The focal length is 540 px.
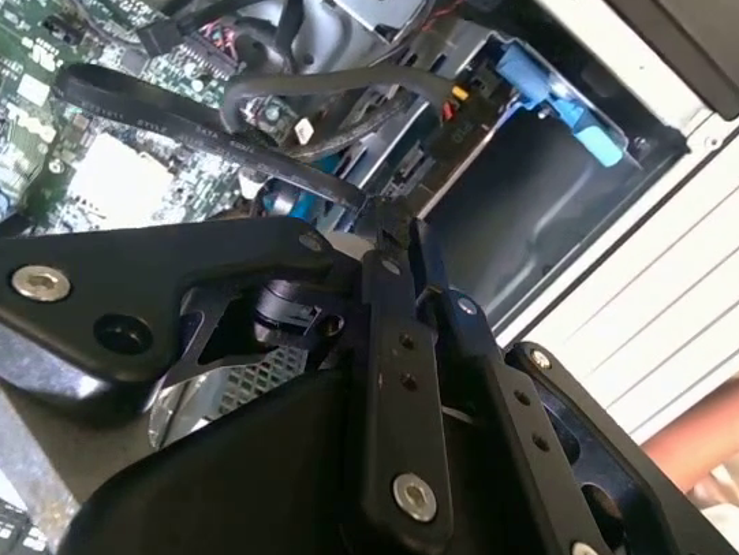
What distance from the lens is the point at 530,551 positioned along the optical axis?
66 mm

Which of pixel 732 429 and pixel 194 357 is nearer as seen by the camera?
pixel 194 357

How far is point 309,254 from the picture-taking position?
10.7cm

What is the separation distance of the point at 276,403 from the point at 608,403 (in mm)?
414

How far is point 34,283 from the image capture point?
69 mm

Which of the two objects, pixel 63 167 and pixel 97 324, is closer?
pixel 97 324

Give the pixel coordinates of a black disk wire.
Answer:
(329, 192)

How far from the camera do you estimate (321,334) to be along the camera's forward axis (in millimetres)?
109

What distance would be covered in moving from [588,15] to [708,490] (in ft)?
2.198

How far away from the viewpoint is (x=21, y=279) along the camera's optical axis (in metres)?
0.069

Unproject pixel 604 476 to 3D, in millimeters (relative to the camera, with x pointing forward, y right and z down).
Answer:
(96, 42, 35)

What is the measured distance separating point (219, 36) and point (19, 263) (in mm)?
235

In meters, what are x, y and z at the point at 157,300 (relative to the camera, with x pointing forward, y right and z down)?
(0.077, -0.030, 0.003)

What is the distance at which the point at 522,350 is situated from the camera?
0.115 metres

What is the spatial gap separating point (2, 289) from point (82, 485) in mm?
26

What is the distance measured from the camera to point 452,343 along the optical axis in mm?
110

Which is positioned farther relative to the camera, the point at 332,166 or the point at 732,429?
the point at 732,429

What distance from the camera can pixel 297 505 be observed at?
0.215 feet
